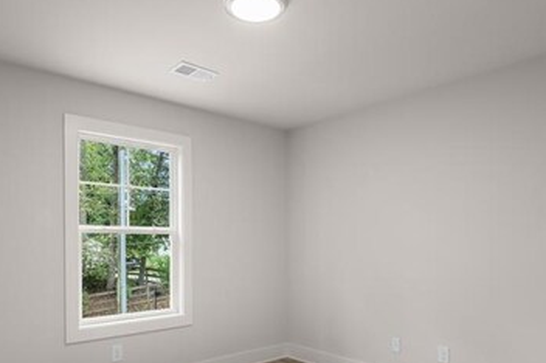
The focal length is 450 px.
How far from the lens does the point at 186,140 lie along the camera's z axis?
4.12m

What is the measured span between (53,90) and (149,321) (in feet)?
6.47

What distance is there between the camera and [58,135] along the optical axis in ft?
10.9

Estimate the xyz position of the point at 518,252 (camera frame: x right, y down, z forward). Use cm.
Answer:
(170, 50, 309)

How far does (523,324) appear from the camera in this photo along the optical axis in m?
3.00

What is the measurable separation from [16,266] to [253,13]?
2.31 metres

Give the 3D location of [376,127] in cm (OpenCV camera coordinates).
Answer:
(93, -47, 412)

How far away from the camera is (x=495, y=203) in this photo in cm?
325

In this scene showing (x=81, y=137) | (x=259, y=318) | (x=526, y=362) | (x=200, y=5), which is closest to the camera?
(x=200, y=5)

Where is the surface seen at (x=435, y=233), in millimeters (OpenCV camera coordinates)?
(1297, 427, 3578)

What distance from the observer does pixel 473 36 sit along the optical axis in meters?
2.84

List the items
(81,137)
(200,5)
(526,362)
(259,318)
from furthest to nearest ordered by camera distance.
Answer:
(259,318) > (81,137) > (526,362) > (200,5)

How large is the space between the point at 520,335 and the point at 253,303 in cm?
241

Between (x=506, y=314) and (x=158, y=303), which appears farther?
(x=158, y=303)

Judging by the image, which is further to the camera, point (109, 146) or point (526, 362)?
point (109, 146)

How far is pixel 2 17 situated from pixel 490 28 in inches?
110

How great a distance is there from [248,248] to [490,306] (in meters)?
2.27

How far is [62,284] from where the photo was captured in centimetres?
322

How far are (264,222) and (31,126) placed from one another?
2.37 metres

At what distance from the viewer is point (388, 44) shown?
116 inches

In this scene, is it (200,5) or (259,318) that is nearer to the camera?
(200,5)

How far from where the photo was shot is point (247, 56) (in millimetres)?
3106

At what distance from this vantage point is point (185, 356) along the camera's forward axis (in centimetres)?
386
